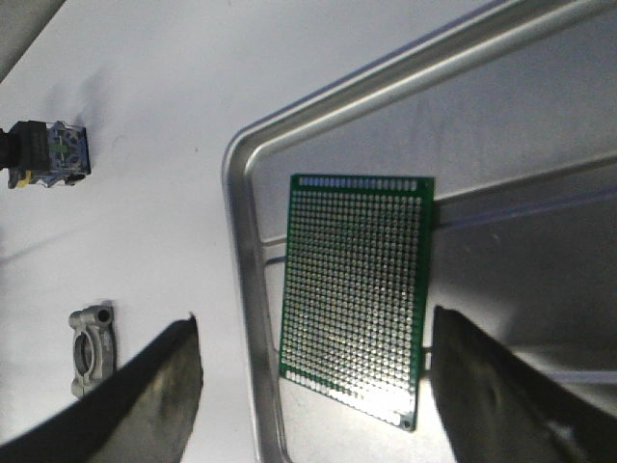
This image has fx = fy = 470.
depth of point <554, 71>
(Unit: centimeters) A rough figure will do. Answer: Roughly 12 centimeters from the viewpoint.
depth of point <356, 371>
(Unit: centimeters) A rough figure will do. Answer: Roughly 16 centimeters from the viewpoint.
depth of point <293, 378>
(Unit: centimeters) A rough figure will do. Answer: Roughly 18 centimeters from the viewpoint.
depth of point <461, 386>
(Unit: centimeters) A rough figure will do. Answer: Roughly 10 centimeters from the viewpoint.
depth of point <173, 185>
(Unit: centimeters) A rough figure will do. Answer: Roughly 24 centimeters from the viewpoint.
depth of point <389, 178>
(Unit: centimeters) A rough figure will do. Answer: Roughly 15 centimeters from the viewpoint.
